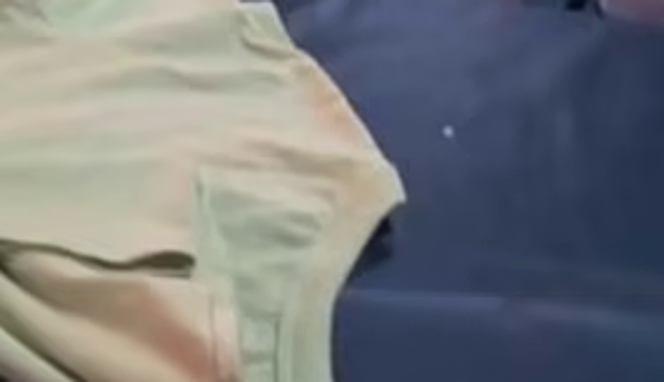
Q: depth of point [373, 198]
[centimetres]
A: 36.4
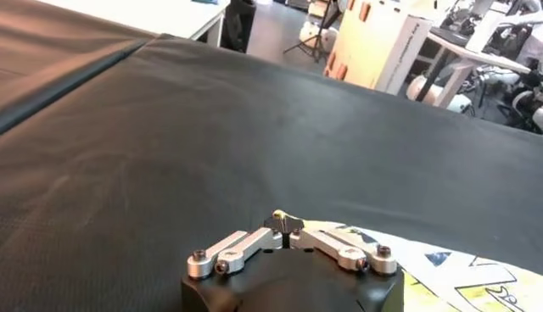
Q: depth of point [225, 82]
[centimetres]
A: 40.1
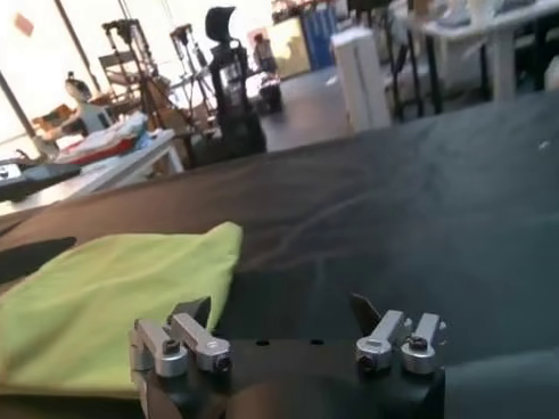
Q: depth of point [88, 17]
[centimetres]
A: 498.9
